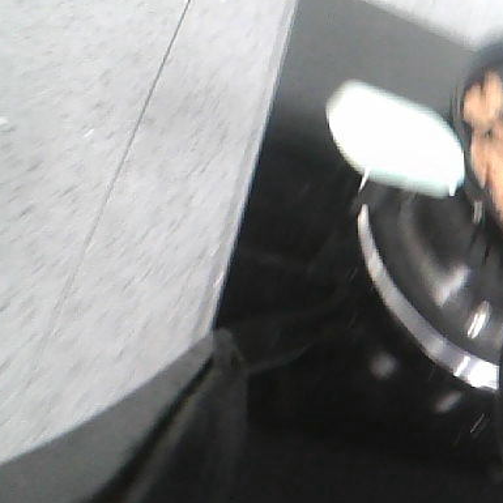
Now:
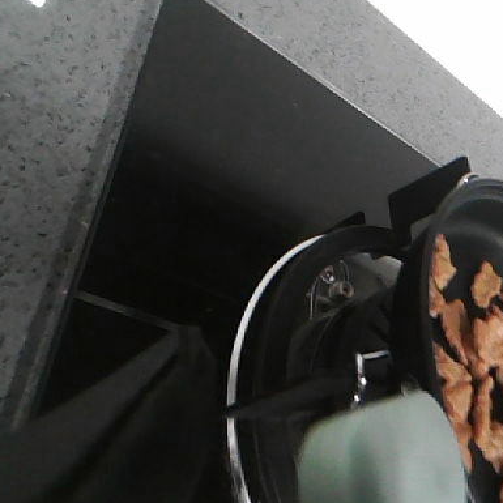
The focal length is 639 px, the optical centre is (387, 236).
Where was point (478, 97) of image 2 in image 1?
out of view
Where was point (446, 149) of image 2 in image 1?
out of view
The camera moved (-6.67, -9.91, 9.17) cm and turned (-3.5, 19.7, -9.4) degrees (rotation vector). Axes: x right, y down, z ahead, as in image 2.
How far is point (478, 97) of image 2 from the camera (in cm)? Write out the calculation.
In image 1: out of view, so can't triangulate
Depth by eye: about 50.2 cm
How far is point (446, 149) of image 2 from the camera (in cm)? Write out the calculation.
In image 1: out of view, so can't triangulate
Depth by eye: about 43.8 cm
